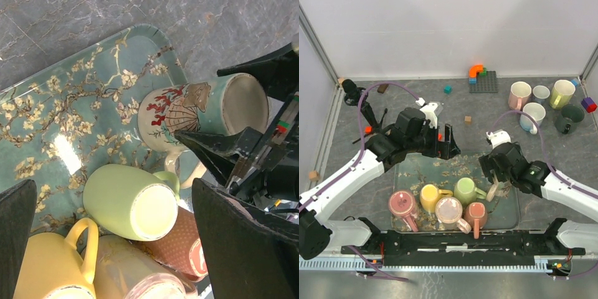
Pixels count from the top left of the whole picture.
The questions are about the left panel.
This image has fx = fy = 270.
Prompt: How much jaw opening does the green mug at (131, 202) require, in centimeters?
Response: About 7.3 cm

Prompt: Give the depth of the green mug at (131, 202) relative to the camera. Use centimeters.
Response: About 25.9 cm

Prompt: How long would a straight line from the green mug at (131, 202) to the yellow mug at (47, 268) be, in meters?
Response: About 0.099 m

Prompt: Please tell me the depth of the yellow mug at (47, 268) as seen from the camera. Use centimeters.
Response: About 25.0 cm

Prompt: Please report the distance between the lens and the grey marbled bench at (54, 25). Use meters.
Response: About 0.324 m

